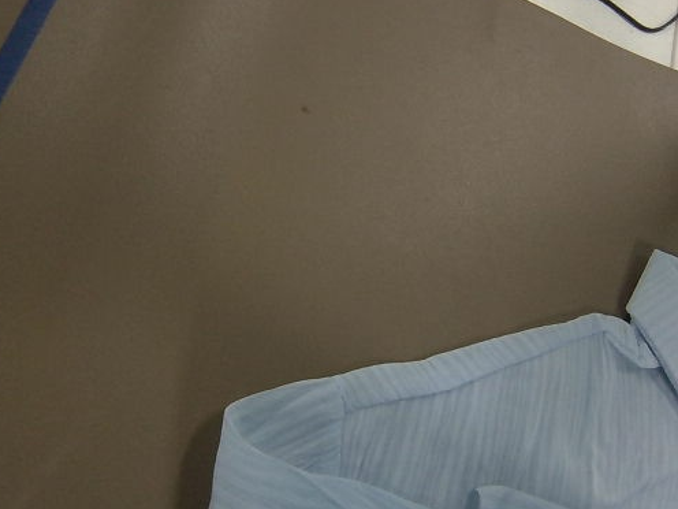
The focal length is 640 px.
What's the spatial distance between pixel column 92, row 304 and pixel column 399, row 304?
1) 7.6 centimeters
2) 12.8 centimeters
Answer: 2) 12.8 centimeters
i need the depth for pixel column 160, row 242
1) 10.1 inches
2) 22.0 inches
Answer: 1) 10.1 inches
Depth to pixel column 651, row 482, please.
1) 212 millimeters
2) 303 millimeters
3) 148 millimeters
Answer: 2) 303 millimeters
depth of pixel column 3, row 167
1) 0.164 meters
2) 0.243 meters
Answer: 2) 0.243 meters
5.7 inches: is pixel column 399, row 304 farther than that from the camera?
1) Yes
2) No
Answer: 1) Yes
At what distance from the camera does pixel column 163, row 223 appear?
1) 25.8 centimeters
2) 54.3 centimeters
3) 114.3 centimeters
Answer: 1) 25.8 centimeters
